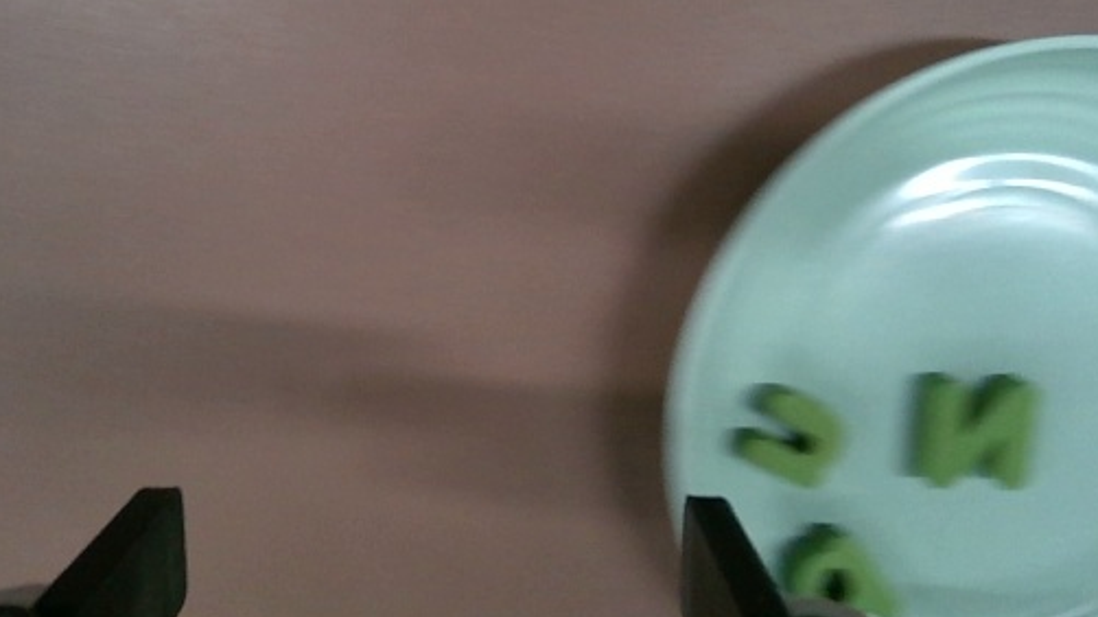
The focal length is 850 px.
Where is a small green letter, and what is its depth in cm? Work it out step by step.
Pixel: (799, 456)
Opposite edges: (773, 473), (810, 399)
Apparent size = √((810 − 773)² + (473 − 399)²) = 83 px
Actual size ≈ 2.3 cm
Depth = focal length × actual size ÷ apparent size = 850 × 2.3 ÷ 83 = 23.6 cm
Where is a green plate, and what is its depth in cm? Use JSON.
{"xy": [974, 228], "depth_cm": 23.3}
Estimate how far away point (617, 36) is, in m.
0.228
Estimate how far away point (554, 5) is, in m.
0.226
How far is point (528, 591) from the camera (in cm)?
25.2
